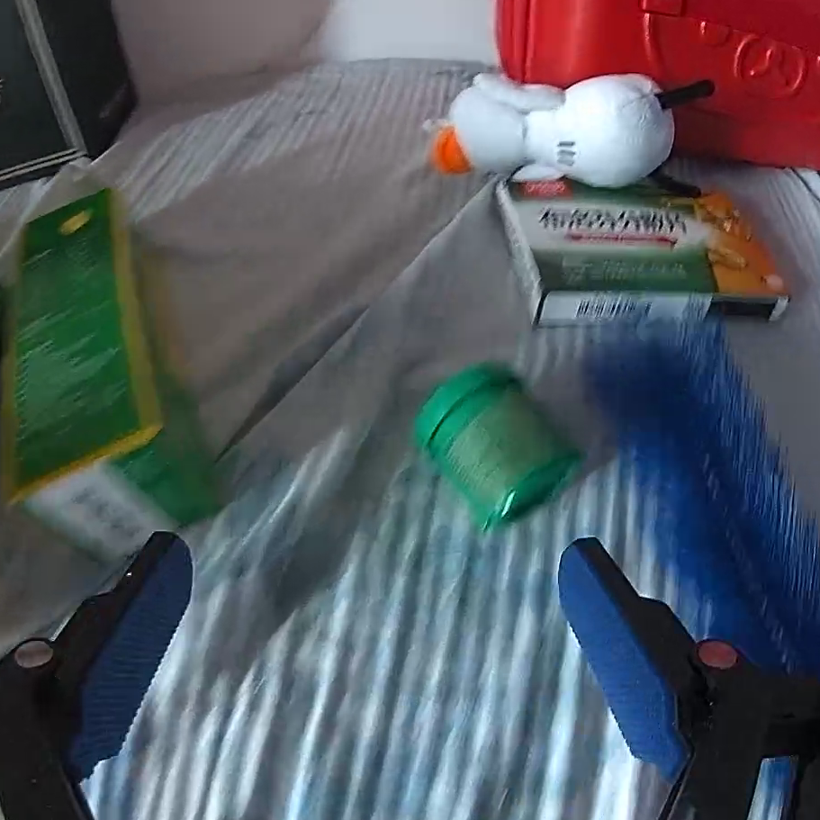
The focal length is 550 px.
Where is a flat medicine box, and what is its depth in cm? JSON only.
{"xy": [643, 253], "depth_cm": 22.5}
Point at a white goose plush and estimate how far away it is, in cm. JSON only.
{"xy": [562, 131], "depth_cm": 23.1}
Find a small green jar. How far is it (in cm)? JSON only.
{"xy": [494, 446], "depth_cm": 15.7}
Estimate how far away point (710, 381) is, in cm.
20.5
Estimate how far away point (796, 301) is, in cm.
23.0
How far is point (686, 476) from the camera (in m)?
0.18
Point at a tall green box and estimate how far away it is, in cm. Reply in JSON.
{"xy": [85, 343], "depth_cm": 16.3}
